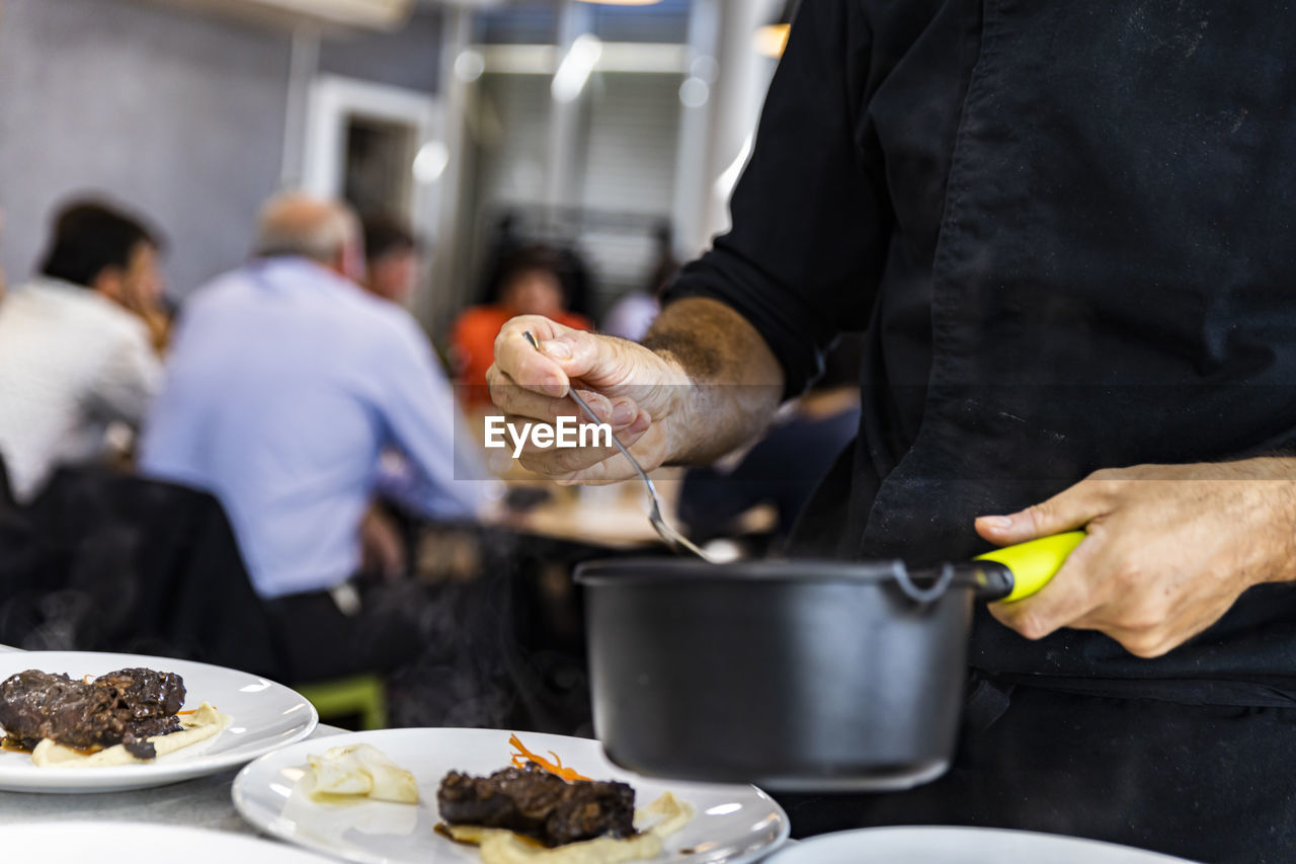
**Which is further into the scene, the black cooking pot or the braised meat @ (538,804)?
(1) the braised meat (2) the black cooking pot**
(1)

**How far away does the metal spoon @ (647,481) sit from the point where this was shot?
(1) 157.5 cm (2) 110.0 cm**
(2)

